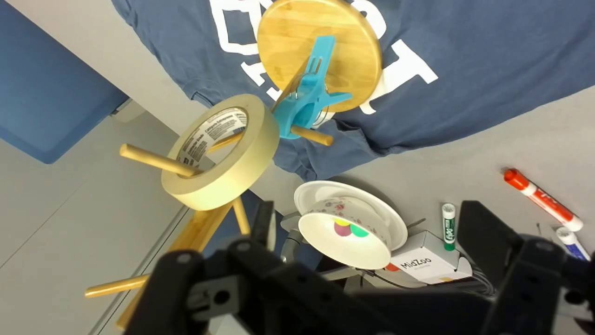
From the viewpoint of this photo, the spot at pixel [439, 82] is 377 millimetres away.
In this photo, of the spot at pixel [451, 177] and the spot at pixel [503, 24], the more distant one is the spot at pixel [451, 177].
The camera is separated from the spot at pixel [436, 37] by 343 millimetres.
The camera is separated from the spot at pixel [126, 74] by 635 millimetres.
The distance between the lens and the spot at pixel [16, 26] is 782 millimetres.
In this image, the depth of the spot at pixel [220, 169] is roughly 259 millimetres.
